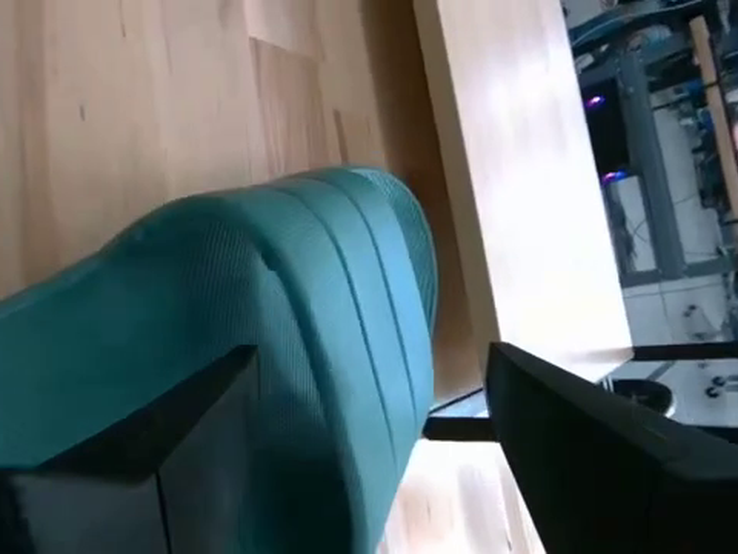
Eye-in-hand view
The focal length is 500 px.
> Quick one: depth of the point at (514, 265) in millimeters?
Maybe 240 millimeters.
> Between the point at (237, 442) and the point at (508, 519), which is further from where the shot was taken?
That would be the point at (508, 519).
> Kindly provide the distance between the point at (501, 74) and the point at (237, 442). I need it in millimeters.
About 247 millimeters, straight-line.
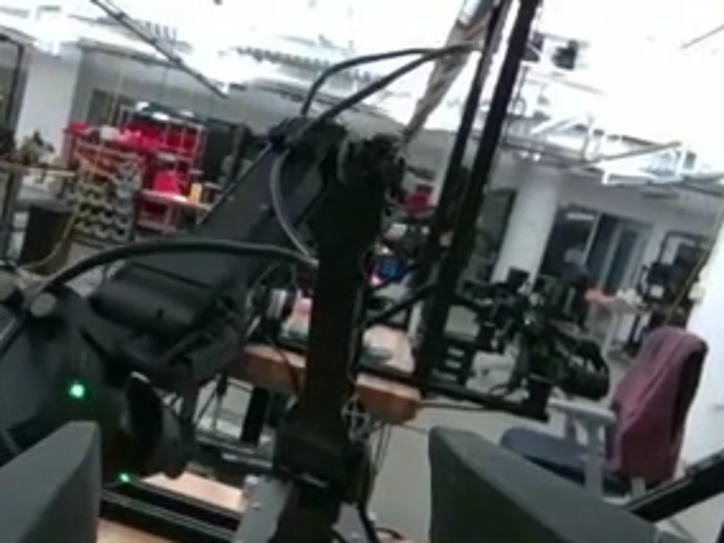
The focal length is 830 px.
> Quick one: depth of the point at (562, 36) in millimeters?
Maybe 5141 millimeters.
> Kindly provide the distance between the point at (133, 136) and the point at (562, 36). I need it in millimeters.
About 2609 millimeters, straight-line.
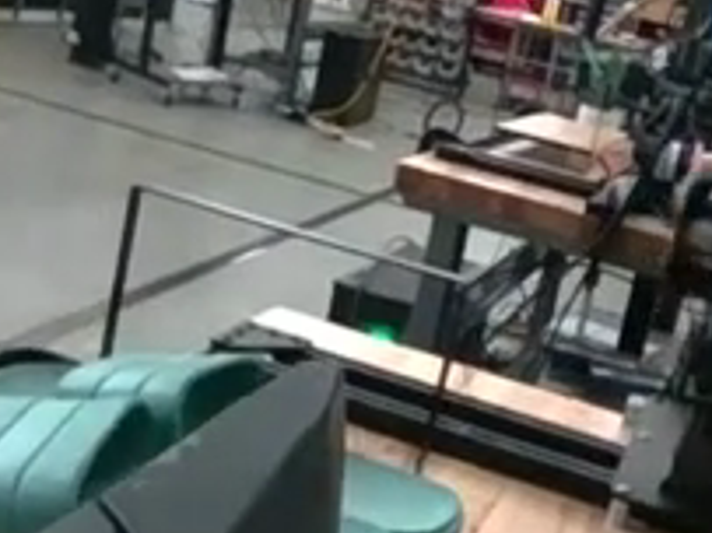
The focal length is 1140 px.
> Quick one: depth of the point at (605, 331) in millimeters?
Maybe 2719 millimeters.
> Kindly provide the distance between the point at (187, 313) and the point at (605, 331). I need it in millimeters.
About 1271 millimeters, straight-line.
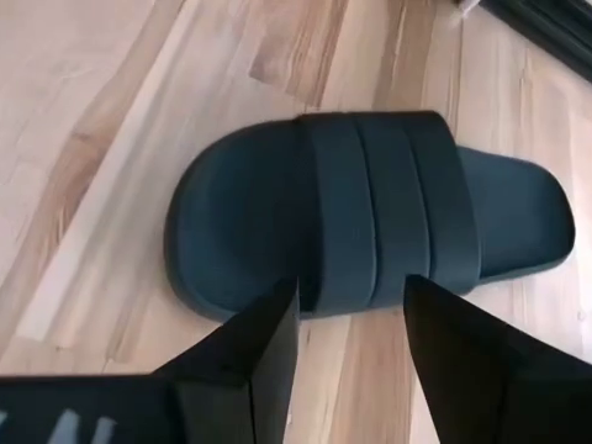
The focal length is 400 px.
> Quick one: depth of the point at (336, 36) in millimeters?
Maybe 259 millimeters.
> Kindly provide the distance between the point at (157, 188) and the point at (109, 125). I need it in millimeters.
About 36 millimeters, straight-line.
